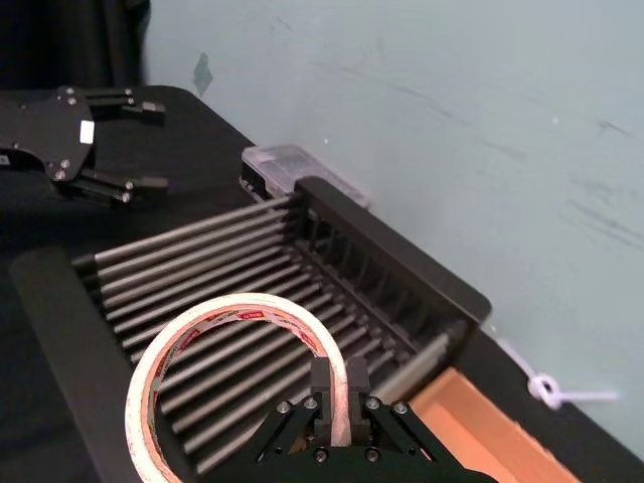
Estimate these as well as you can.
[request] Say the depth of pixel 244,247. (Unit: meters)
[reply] 0.392 m
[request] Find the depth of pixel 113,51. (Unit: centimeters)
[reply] 82.8 cm
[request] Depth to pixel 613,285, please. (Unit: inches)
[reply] 11.9 in
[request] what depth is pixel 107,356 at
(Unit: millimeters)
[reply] 210 mm
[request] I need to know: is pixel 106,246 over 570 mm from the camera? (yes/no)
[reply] no
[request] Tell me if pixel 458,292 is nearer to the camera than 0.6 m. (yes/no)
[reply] yes
